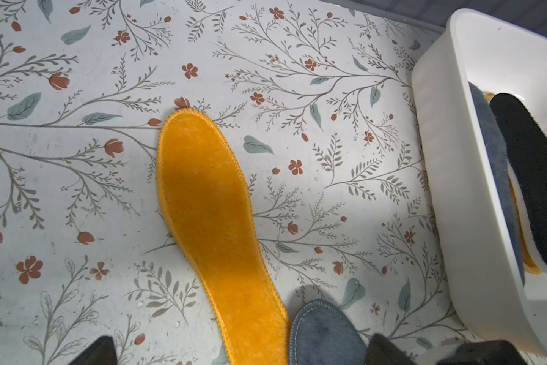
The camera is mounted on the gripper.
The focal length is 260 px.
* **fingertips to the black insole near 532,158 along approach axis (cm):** 24.0
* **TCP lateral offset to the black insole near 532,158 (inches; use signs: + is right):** +14.1
